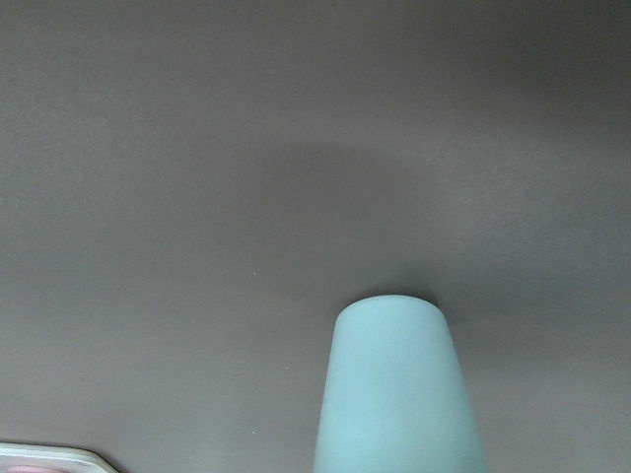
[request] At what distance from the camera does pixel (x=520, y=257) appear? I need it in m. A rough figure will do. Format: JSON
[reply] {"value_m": 0.20}
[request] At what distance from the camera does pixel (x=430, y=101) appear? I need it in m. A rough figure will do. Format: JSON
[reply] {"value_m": 0.14}
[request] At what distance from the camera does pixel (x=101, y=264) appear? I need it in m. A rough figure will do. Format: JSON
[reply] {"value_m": 0.22}
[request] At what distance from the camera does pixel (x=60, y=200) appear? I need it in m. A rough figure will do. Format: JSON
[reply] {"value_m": 0.18}
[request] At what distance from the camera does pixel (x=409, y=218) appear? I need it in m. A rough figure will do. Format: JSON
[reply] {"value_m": 0.18}
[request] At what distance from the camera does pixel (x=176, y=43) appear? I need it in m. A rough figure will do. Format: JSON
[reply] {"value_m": 0.12}
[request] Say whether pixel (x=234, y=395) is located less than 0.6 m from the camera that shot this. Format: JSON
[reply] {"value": true}
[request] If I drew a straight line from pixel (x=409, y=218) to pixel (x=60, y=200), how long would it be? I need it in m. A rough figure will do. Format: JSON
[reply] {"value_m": 0.14}
